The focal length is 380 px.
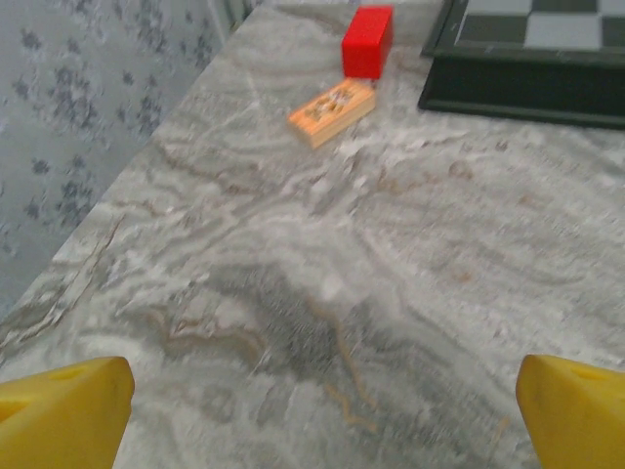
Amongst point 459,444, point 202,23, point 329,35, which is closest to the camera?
point 459,444

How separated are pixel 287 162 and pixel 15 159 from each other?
19.2 centimetres

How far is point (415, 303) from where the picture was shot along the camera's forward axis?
18.7 cm

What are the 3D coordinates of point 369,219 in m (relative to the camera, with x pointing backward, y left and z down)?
(-0.221, -0.030, -0.009)

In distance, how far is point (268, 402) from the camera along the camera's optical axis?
0.17m

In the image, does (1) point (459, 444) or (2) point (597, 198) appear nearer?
(1) point (459, 444)

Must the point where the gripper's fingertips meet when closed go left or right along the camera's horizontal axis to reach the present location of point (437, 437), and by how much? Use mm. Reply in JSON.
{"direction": "right", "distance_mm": 47}

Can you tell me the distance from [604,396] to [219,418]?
0.484ft

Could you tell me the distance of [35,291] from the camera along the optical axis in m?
0.23

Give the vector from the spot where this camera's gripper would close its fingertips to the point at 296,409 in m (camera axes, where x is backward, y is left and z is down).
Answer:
(-0.073, 0.010, 0.041)

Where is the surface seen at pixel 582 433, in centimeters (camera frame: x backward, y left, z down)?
(-7.2, -5.0, 3.7)

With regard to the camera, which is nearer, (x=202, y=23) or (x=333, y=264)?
(x=333, y=264)

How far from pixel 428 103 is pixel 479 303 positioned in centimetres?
15.1

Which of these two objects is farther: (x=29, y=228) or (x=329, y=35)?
(x=329, y=35)

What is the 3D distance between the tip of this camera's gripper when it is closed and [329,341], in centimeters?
9.1

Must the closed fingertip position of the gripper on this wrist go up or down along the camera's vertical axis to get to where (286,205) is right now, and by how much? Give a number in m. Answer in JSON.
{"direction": "up", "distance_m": 0.053}

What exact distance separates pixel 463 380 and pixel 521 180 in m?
0.12

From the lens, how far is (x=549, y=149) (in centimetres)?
23.2

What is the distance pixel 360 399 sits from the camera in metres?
0.17

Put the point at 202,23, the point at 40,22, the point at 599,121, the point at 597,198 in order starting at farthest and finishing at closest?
the point at 202,23 > the point at 40,22 > the point at 599,121 > the point at 597,198

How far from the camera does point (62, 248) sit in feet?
0.81

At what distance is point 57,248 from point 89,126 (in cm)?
10.4

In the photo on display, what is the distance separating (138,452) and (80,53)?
29.4 cm

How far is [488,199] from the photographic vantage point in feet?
0.71

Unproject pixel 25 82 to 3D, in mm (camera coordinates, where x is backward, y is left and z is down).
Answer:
(-265, 204, -107)

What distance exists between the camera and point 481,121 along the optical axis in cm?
25.6

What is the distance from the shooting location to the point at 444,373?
0.543 ft
